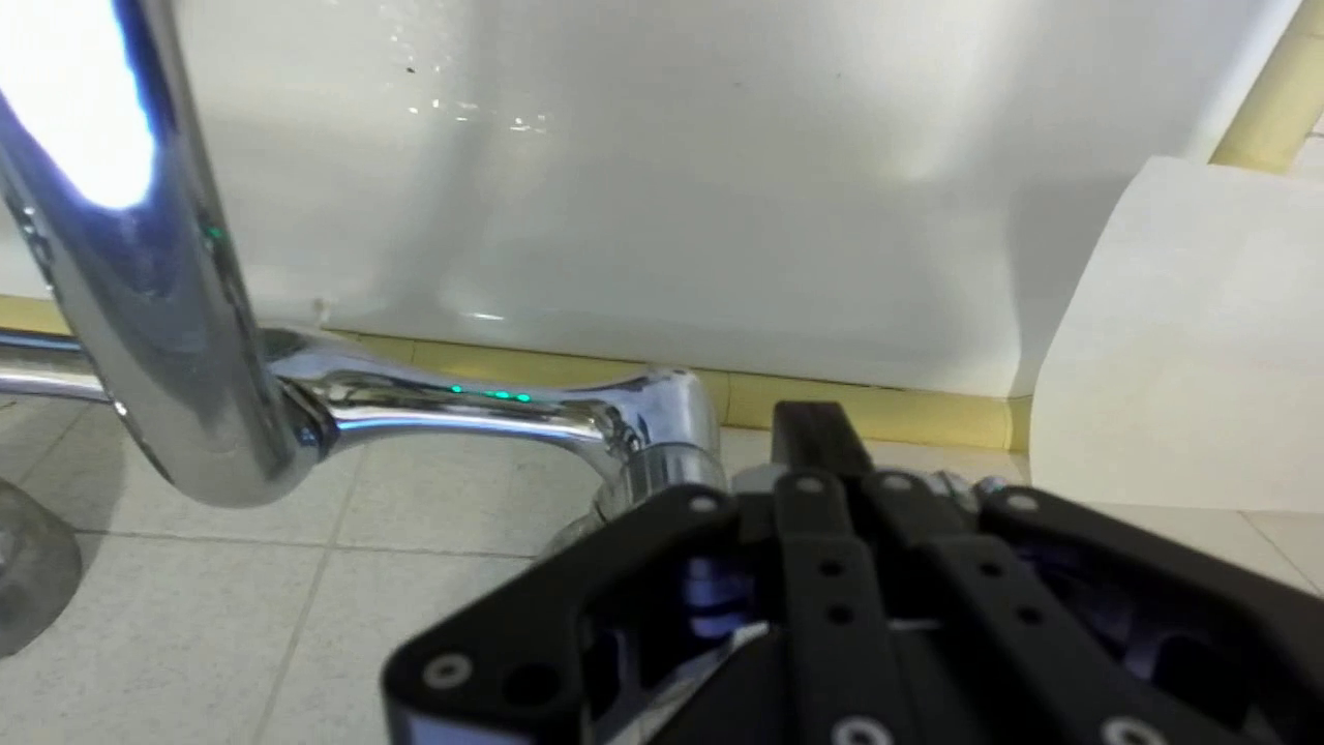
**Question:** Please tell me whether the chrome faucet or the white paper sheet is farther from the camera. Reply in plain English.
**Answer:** Ranking the chrome faucet and the white paper sheet by depth, the farther comes out as the white paper sheet.

